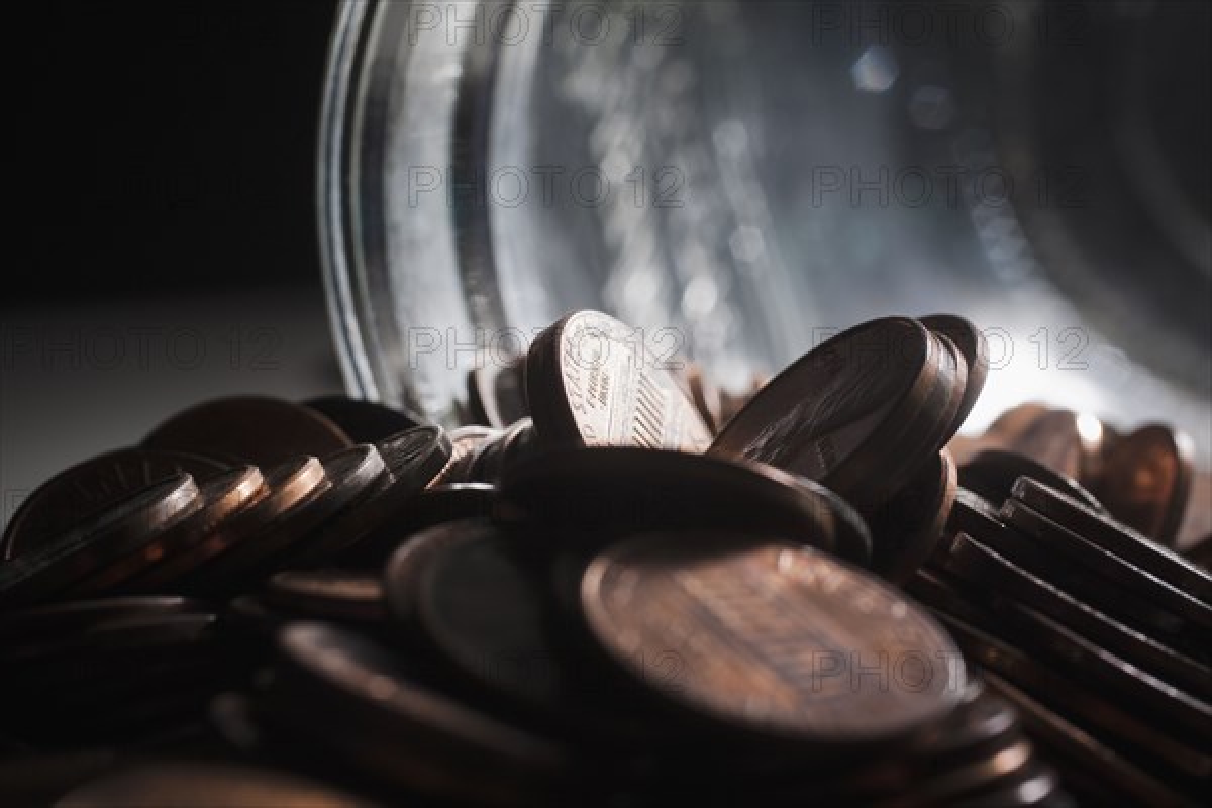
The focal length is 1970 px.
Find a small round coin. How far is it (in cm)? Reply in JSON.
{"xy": [770, 635], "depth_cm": 9.6}
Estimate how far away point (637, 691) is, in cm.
9.1
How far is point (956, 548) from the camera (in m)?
0.109
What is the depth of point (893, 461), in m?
0.107
